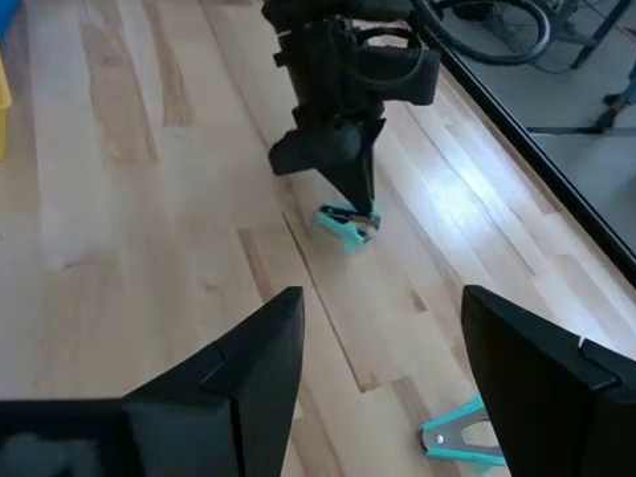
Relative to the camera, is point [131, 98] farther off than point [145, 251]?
yes
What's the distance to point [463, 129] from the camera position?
~56.2 centimetres
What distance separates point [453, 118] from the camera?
~57.2 centimetres
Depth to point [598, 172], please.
~235.1 centimetres
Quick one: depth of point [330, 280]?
~35.4 centimetres
